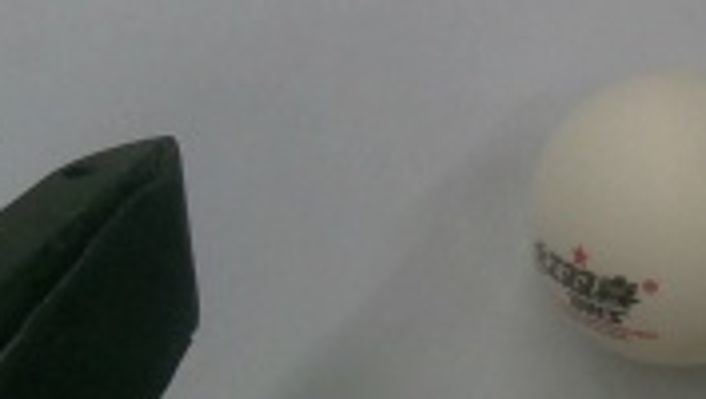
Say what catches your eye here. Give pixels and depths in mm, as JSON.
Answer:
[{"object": "ball", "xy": [680, 221], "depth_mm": 99}]

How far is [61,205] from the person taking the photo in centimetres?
7.7

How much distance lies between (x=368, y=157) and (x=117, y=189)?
74mm

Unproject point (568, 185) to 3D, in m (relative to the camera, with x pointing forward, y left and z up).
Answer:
(0.105, -0.027, 0.002)

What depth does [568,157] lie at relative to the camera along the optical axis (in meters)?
0.107

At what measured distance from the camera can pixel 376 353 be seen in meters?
0.132

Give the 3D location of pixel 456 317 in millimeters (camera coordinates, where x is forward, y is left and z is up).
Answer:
(134, -16, -18)

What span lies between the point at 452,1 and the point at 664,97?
0.232 feet

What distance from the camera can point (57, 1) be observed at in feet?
0.570

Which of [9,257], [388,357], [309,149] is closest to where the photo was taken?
[9,257]

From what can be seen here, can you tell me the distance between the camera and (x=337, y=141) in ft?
0.500

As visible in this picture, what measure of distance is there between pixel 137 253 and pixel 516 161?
0.081 meters

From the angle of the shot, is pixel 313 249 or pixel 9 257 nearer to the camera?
pixel 9 257

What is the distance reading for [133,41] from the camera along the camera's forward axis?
16.7 centimetres

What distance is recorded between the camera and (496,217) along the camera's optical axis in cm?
14.2

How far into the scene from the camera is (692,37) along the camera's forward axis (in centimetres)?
16.1

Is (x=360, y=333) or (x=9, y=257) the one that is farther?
(x=360, y=333)
